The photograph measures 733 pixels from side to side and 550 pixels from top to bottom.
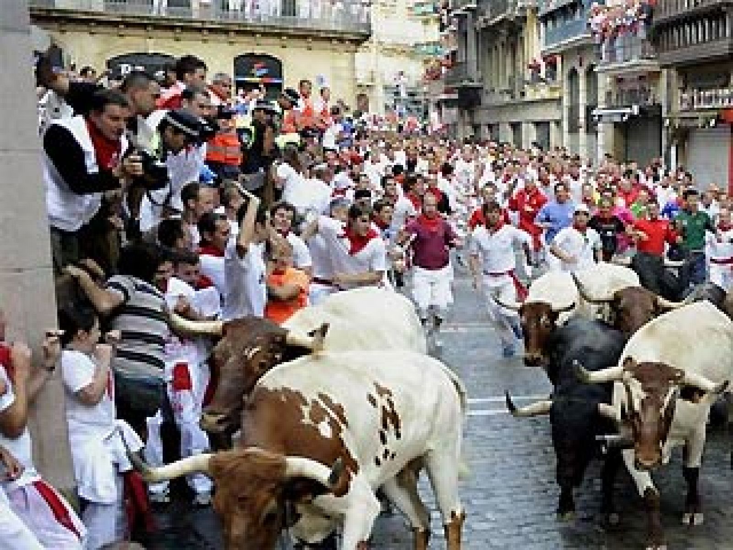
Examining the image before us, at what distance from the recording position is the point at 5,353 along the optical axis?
521 cm

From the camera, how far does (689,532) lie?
7477 millimetres

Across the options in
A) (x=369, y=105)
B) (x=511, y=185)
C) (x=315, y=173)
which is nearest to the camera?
(x=315, y=173)

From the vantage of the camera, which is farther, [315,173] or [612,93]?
[612,93]

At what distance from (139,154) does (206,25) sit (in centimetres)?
3039

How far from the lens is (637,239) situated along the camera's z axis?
1458 cm

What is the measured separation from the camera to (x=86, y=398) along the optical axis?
598 cm

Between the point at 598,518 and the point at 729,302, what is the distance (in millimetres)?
3368

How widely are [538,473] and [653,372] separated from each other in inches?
83.2

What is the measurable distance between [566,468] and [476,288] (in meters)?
6.98

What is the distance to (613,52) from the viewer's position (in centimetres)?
3647

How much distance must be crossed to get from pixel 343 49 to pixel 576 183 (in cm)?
2097

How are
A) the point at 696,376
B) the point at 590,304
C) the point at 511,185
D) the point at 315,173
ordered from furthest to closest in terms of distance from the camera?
the point at 511,185 > the point at 315,173 > the point at 590,304 > the point at 696,376

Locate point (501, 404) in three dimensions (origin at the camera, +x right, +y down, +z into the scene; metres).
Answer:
(1.43, 1.37, 10.95)

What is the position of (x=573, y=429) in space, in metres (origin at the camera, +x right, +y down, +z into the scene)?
(1.53, 1.14, 7.63)

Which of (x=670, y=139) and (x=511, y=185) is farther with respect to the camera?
(x=670, y=139)

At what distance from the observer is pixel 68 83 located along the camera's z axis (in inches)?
288

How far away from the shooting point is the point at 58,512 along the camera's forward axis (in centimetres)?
530

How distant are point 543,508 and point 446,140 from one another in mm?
41879

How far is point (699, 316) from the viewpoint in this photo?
829 cm

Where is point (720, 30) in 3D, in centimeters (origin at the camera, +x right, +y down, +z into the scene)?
(961, -664, 2811)

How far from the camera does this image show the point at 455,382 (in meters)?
6.82

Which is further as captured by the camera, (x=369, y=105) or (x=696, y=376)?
(x=369, y=105)
